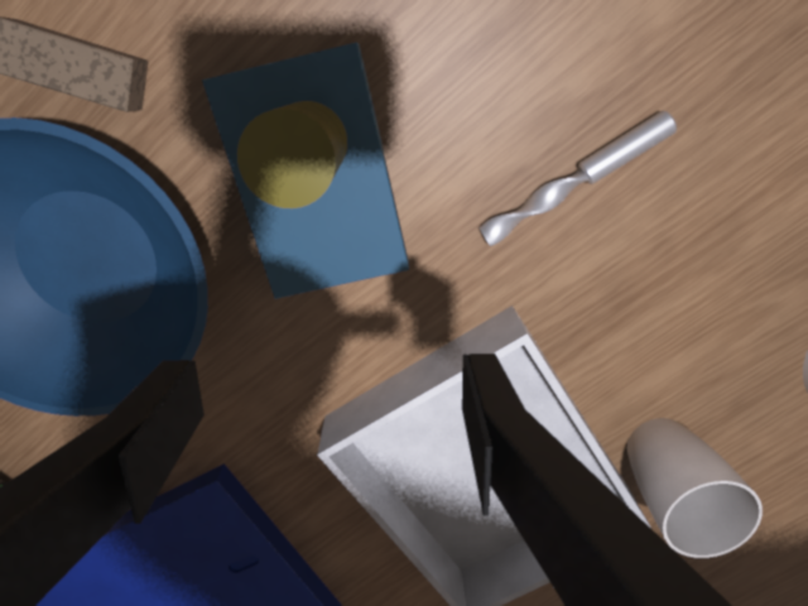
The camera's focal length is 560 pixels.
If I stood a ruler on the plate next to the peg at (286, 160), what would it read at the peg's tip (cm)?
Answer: 6.1
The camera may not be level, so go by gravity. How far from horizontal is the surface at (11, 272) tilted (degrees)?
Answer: 39
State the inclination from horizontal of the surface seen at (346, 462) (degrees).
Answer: 90
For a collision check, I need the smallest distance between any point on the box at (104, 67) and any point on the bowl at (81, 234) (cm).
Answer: 2.0
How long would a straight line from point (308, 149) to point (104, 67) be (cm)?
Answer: 11.9
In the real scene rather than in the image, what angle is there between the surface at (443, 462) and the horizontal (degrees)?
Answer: 0
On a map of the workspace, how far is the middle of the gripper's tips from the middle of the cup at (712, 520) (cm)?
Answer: 23.0
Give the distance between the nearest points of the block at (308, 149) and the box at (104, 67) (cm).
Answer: 3.1
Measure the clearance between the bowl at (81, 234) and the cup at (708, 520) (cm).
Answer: 25.1
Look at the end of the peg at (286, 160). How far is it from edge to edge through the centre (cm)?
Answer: 3.6
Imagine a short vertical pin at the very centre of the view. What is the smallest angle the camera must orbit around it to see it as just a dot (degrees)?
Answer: 22
